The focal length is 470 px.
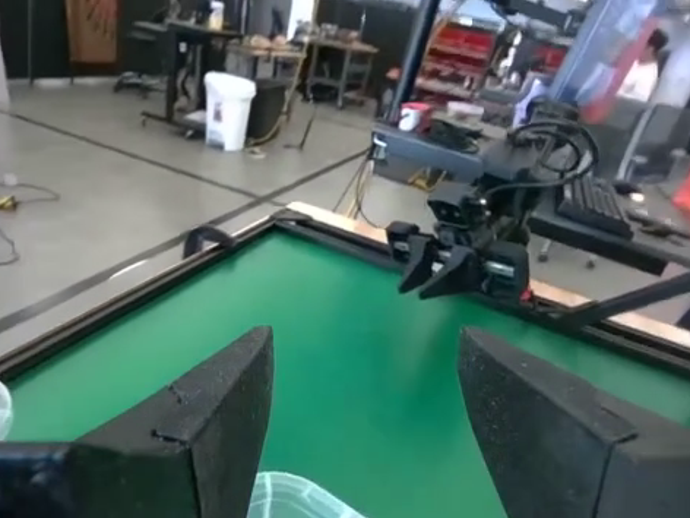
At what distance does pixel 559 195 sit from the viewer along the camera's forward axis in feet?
3.745

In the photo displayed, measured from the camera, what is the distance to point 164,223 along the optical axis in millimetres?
2748

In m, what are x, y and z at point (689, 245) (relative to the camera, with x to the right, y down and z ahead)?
(0.764, -0.031, 1.078)

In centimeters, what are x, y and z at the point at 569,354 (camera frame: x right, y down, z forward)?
(31.6, 13.5, 67.9)

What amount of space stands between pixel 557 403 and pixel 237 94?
14.417 ft

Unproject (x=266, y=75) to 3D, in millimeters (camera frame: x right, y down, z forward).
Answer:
(-797, -1857, 4769)

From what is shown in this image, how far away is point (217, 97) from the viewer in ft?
13.570

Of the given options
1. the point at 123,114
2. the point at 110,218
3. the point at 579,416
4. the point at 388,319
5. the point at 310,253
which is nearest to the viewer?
the point at 579,416

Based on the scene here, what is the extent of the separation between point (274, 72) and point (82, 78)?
7.040 feet

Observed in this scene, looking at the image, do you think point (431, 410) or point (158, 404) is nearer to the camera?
point (158, 404)

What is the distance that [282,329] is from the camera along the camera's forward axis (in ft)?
1.949

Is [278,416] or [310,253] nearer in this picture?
[278,416]

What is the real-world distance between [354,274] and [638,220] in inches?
30.26

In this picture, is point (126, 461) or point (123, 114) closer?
point (126, 461)

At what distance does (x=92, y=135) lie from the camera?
392.9cm

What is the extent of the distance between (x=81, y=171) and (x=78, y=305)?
1674 millimetres

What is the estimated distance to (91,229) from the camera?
2.518 metres

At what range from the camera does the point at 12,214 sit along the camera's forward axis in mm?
2485

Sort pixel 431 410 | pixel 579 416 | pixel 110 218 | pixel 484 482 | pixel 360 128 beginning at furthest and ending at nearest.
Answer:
pixel 360 128 → pixel 110 218 → pixel 431 410 → pixel 484 482 → pixel 579 416

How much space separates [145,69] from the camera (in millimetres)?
5266

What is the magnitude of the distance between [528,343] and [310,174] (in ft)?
11.706

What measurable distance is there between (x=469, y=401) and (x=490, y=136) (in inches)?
51.42

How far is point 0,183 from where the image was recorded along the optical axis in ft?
9.125
